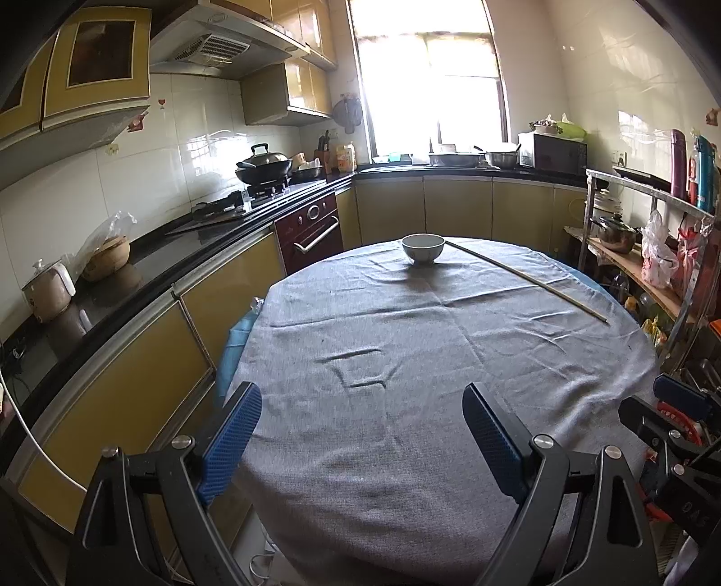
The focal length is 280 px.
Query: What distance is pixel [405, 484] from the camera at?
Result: I'd say 24.8 cm.
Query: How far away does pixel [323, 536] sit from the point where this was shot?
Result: Depth: 20.8 cm.
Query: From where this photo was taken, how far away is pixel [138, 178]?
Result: I'd say 74.3 cm.
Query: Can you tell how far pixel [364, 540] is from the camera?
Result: It's about 19.9 cm away.
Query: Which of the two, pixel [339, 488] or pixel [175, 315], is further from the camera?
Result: It's pixel [175, 315].
